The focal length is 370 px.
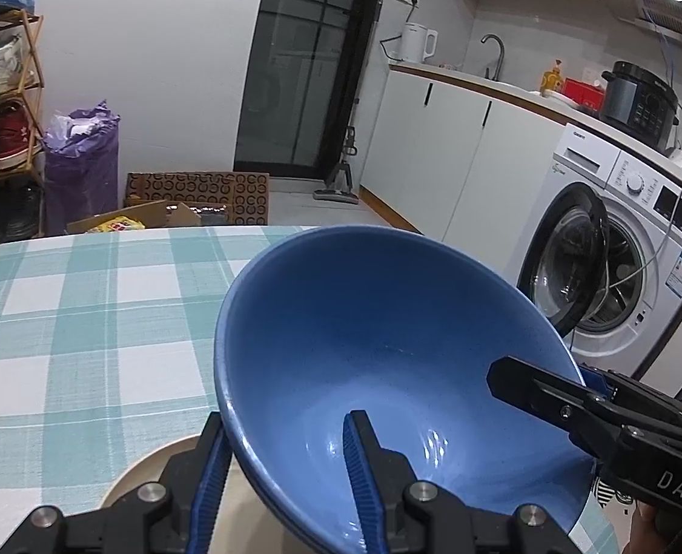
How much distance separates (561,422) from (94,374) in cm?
35.1

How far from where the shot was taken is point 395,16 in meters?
1.711

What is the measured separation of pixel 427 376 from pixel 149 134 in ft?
3.805

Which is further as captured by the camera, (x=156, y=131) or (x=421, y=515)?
(x=156, y=131)

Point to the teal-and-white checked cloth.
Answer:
[50,334]

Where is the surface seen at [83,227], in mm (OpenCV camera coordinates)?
(-630, -145, 762)

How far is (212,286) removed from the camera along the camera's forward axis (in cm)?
43.9

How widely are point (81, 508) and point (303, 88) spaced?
6.616 feet

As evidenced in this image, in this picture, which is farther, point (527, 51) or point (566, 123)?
point (527, 51)

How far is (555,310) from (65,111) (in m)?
1.625

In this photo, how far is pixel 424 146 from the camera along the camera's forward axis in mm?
1739

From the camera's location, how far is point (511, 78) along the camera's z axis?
1743 mm

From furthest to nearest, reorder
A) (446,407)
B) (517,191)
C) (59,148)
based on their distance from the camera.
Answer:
1. (517,191)
2. (59,148)
3. (446,407)

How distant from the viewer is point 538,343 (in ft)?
0.585

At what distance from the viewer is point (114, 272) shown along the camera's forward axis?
0.410 meters

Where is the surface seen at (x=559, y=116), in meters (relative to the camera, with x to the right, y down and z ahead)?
(0.799, -0.593, 1.082)

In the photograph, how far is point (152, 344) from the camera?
330 mm

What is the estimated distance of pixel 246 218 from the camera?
1.266m
